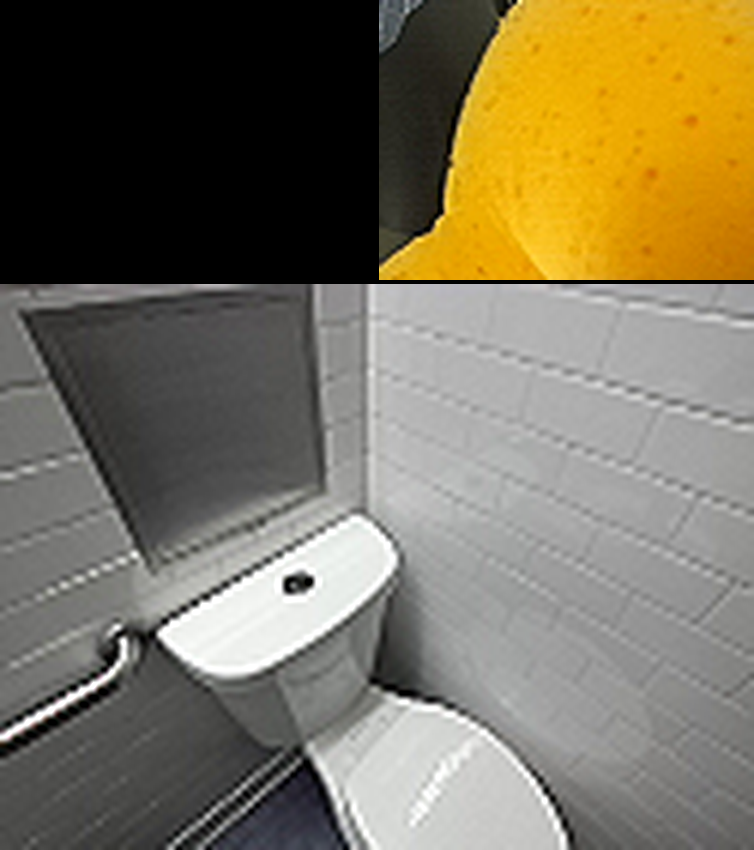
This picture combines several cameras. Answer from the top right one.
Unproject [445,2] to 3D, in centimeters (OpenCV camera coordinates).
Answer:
(-12.0, -13.7, 37.2)

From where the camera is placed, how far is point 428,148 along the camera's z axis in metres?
0.426

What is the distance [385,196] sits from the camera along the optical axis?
46.2cm

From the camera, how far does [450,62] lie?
370 mm

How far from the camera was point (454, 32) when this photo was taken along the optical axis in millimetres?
367

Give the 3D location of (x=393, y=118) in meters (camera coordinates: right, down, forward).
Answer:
(-0.212, -0.026, 0.454)

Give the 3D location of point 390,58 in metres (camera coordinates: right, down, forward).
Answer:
(-0.219, -0.101, 0.458)

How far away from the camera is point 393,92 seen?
454 millimetres

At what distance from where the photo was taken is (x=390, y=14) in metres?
0.711

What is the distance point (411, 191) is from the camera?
44.0 cm

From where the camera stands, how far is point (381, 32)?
727 mm

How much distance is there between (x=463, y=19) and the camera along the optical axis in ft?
1.187
